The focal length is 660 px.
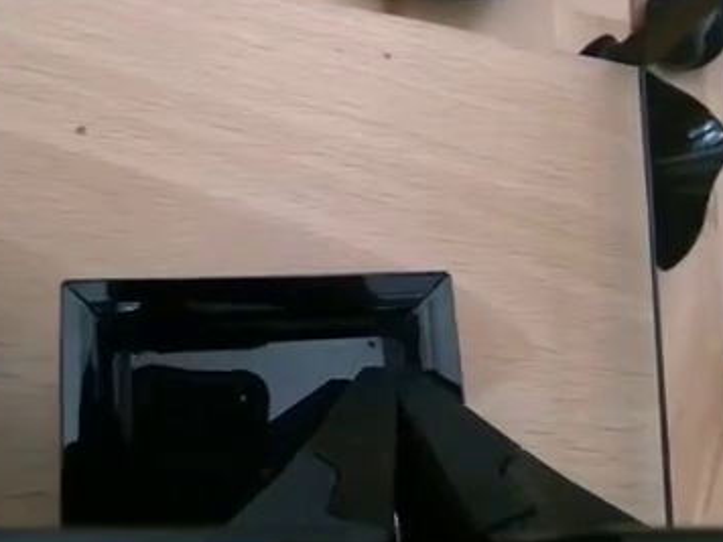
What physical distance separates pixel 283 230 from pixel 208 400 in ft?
0.12

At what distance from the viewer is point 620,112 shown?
6.03 inches

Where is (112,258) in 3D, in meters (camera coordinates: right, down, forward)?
(-0.044, -0.002, 0.115)

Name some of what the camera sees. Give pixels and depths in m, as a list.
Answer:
- small square plate [187, 384]: 0.107 m

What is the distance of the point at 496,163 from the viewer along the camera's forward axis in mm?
142

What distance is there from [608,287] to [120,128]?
0.10 meters

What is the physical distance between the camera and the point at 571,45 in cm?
35.0

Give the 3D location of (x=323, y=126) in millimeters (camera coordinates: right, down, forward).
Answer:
(-8, -29, 133)

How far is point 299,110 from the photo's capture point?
13.2 centimetres

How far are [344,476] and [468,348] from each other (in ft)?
0.22

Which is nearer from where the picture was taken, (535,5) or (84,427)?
(84,427)

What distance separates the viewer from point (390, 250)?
13.0cm

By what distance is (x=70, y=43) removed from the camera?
0.12 metres

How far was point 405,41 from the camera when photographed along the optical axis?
143mm

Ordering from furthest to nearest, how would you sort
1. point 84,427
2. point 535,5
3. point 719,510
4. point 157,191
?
point 535,5, point 719,510, point 157,191, point 84,427

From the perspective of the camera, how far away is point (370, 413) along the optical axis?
85 mm

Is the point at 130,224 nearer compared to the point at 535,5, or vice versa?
the point at 130,224

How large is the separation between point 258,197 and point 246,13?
4.0cm
